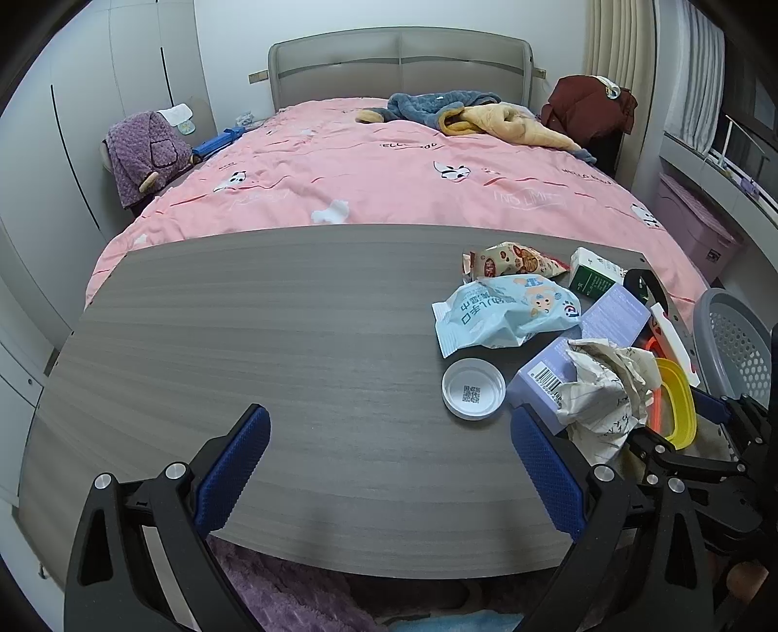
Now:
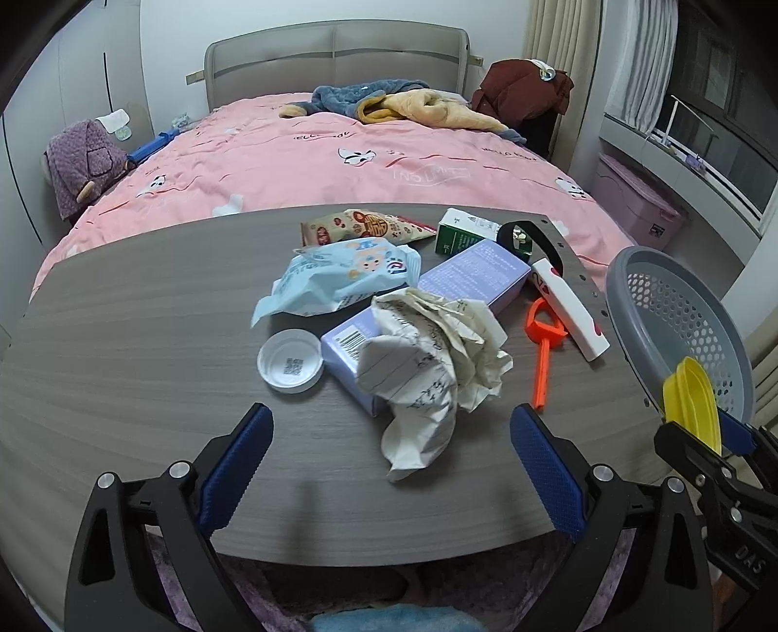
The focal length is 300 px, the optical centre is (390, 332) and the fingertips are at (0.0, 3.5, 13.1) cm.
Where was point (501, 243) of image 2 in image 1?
[628, 288]
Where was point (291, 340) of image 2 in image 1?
[468, 368]
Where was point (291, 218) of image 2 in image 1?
[413, 237]
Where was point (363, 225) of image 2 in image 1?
[521, 260]
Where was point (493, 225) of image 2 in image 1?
[616, 268]
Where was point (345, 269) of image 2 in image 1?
[528, 307]
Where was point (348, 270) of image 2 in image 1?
[530, 308]
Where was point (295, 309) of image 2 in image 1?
[488, 342]
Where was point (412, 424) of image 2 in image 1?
[594, 449]
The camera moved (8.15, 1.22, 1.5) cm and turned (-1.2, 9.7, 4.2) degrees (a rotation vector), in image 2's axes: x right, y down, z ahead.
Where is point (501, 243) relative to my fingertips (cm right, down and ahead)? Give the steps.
In image 1: (628, 288)
Lens distortion: too large to triangulate
Depth by eye ≈ 21.5 cm
Right of the camera ≈ 8.7 cm
Down from the camera ≈ -6.9 cm
Offset = (right, down, depth) - fingertips = (8.7, -6.9, 21.5) - (0.0, 3.5, 13.1) = (8.7, -10.4, 8.4) cm
Between the fingers? no
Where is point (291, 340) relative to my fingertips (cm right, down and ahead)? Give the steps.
In image 1: (468, 368)
Lens distortion: small
With the camera's turn undone = (468, 368) rotated by (1.2, -9.7, -4.2) degrees = (418, 357)
Parallax in x = 418 - 291 = 127 px
Pixels from centre = 418 - 390 = 28 px
Depth = (focal length * move right - pixels from centre * move ahead) / parallax = (300 * 8.15 - 28 * 1.5) / 127 = (2445 - 42) / 127 = 2403 / 127 = 18.9 cm
Right of the camera ≈ -6.4 cm
Down from the camera ≈ 0.5 cm
Offset = (right, down, depth) - fingertips = (-6.4, 0.5, 18.9) - (0.0, 3.5, 13.1) = (-6.4, -3.0, 5.8) cm
Between the fingers? no
